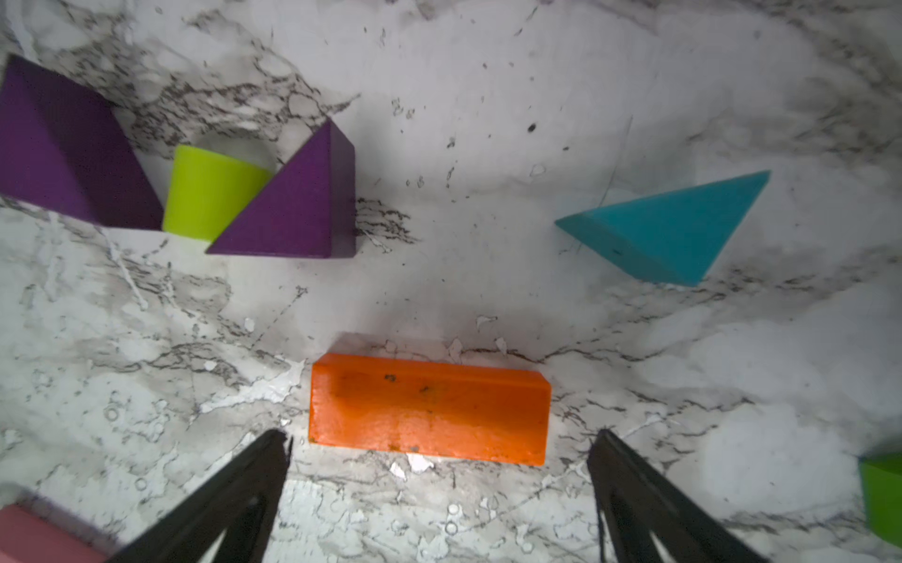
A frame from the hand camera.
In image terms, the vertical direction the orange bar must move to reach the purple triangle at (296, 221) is up.
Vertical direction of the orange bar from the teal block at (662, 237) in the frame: down
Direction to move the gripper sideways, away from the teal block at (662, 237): left.
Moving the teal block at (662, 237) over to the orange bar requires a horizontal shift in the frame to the left.
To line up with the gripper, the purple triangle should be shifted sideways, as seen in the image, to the right.
